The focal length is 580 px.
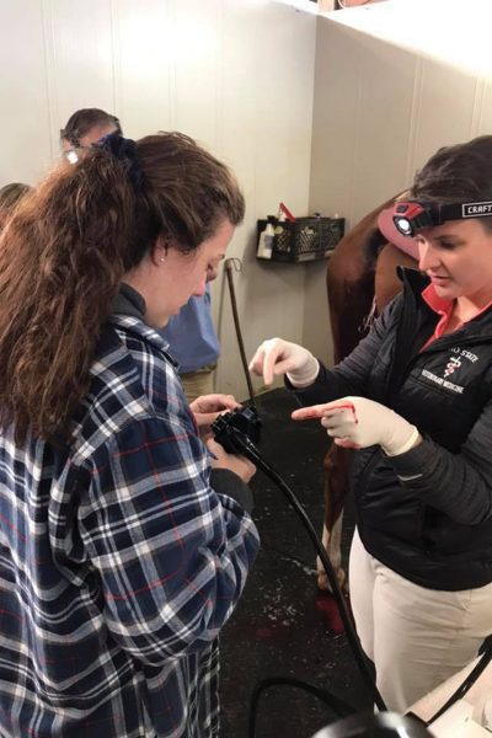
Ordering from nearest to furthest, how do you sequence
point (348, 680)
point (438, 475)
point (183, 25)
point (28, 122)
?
point (438, 475) → point (348, 680) → point (28, 122) → point (183, 25)

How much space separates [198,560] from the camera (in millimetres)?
659

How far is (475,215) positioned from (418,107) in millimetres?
2782

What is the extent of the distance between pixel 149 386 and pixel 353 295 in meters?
1.82

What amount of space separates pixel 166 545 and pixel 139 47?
263 cm

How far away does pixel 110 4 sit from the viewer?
2.47m

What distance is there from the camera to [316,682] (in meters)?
1.72

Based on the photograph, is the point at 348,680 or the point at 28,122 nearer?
the point at 348,680

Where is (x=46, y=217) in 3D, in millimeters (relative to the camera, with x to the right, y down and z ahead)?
(-227, -173, 655)

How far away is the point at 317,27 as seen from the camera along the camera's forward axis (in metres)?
3.64

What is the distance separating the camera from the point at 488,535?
1.04 m

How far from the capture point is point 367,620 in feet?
4.18

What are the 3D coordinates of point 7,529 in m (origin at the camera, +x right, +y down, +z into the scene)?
(-0.30, 0.20, 0.73)

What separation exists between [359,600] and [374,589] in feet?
0.37

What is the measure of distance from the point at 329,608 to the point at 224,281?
2042mm

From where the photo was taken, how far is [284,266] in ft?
12.7

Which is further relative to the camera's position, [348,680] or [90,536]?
[348,680]

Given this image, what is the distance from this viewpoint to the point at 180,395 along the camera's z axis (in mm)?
674

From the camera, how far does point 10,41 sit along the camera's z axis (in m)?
2.13

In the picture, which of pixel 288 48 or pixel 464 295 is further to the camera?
pixel 288 48

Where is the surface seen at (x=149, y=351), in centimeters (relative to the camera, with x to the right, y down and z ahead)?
(-11, -2, 66)

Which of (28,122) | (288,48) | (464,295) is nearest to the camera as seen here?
(464,295)

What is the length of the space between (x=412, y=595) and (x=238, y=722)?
2.73 feet
